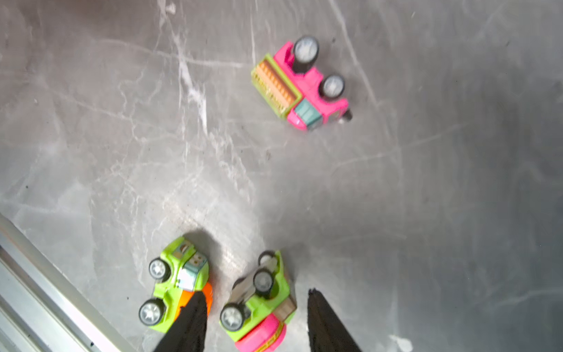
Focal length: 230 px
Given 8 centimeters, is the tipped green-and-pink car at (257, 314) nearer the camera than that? No
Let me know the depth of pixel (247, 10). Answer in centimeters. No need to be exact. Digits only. 15
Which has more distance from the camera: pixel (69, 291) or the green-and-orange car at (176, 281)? pixel (69, 291)
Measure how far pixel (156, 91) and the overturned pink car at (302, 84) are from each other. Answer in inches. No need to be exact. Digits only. 4
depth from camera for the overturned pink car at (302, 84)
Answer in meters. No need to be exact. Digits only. 0.12
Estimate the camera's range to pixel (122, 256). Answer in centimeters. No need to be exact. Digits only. 16
